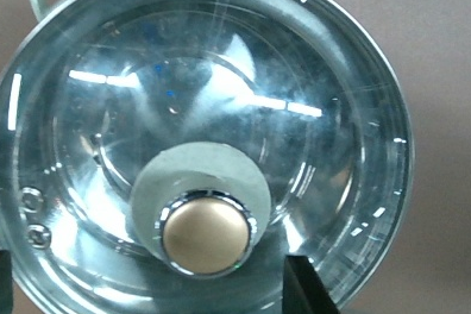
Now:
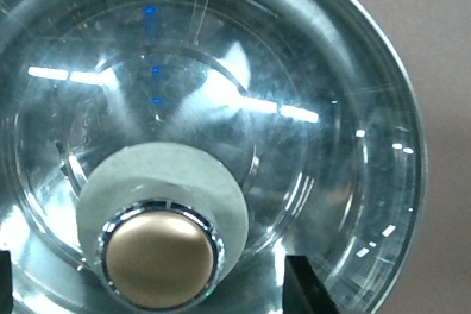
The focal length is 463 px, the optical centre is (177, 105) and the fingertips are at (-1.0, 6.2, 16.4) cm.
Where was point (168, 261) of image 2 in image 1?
[213, 237]
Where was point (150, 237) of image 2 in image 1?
[199, 218]
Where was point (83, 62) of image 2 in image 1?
[116, 66]
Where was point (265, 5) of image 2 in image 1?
[274, 18]
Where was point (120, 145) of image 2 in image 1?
[153, 139]
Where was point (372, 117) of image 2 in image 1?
[368, 112]
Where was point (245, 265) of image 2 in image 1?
[261, 240]
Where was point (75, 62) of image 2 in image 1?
[109, 66]
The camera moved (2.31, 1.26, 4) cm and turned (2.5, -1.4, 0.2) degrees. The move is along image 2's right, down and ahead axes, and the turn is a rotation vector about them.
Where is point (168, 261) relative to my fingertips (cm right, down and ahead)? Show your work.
In image 1: (213, 237)
Lens distortion: small
Corrected for the turn = (213, 237) rotated by (-2.5, 1.4, -0.2) degrees = (225, 259)
Disparity in x = 225 − 168 = 57 px
Pixels from centre = 225 − 177 = 48 px
Depth = (focal length × move right − pixels from centre × move ahead) ÷ disparity = (463 × 2.31 − 48 × 4) ÷ 57 = (1069.53 − 192) ÷ 57 = 877.53 ÷ 57 = 15.4 cm
Right of the camera = (x − centre x) × depth ÷ focal length = (168 − 177) × 15.4 ÷ 463 = -0.3 cm
Down from the camera = (y − centre y) × depth ÷ focal length = (261 − 105) × 15.4 ÷ 463 = 5.2 cm
From the fingertips = (right, down, depth) − fingertips = (-0.3, 5.2, 15.4) − (-1.0, 6.2, 16.4) = (0.7, -1.0, -1.0) cm
Between the fingers? maybe
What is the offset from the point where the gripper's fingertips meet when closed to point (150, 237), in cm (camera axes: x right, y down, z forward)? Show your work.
In image 1: (199, 218)
Lens distortion: small
Corrected for the turn = (199, 218) rotated by (-2.5, 1.4, -0.2) degrees = (211, 240)
Disparity in x = 211 − 150 = 61 px
Pixels from centre = 211 − 177 = 34 px
Depth = (focal length × move right − pixels from centre × move ahead) ÷ disparity = (463 × 2.31 − 34 × 4) ÷ 61 = (1069.53 − 136) ÷ 61 = 933.53 ÷ 61 = 15.3 cm
Right of the camera = (x − centre x) × depth ÷ focal length = (150 − 177) × 15.3 ÷ 463 = -0.9 cm
Down from the camera = (y − centre y) × depth ÷ focal length = (237 − 105) × 15.3 ÷ 463 = 4.4 cm
From the fingertips = (right, down, depth) − fingertips = (-0.9, 4.4, 15.3) − (-1.0, 6.2, 16.4) = (0.1, -1.8, -1.1) cm
Between the fingers? no
